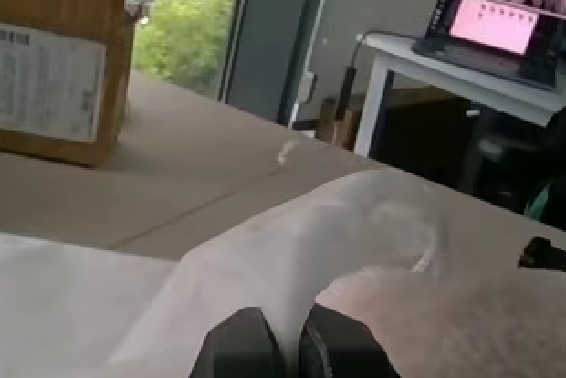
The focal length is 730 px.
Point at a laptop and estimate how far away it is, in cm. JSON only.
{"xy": [504, 13], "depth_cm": 101.4}
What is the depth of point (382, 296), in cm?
11.1
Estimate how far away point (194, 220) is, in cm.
46.5
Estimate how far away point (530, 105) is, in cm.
96.9
